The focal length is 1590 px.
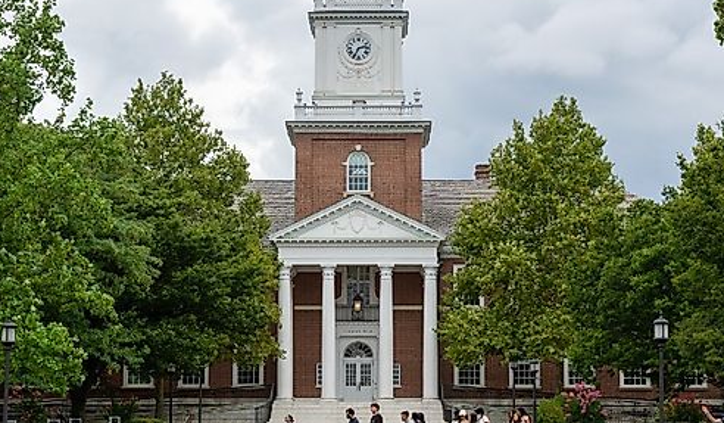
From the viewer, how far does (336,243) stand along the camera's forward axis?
6762 centimetres

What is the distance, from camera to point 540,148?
5898 centimetres

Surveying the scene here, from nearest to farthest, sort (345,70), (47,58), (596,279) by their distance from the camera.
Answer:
(47,58) < (596,279) < (345,70)

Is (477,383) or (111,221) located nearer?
(111,221)

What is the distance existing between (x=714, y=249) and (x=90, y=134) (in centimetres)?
1934

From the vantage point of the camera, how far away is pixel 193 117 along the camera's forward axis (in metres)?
58.9

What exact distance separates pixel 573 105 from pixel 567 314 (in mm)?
8315

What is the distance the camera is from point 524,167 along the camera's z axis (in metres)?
59.0

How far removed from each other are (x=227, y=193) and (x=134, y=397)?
15.4 metres

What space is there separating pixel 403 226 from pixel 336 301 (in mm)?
5572

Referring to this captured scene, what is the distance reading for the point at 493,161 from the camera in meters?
60.3

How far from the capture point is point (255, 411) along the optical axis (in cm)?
6812

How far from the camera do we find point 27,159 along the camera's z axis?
3411 centimetres

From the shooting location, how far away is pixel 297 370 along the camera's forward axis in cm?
6944

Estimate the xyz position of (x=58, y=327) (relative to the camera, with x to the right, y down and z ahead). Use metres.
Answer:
(-6.45, 2.47, 33.98)

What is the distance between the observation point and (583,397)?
5812 centimetres

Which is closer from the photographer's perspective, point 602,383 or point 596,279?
point 596,279

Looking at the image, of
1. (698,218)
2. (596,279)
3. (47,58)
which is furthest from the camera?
(596,279)

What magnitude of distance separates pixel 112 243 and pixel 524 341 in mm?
18604

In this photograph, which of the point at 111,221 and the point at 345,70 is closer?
the point at 111,221

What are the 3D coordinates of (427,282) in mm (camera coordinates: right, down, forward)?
(2788, 3005, 67858)

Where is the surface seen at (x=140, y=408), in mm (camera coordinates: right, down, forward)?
(-9675, 8613, 69941)

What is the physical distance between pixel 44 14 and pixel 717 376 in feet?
82.7
